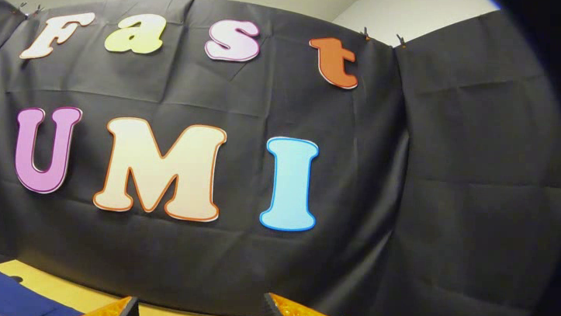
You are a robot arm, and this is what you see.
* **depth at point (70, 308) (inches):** 13
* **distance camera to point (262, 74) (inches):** 31
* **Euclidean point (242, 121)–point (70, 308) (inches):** 30
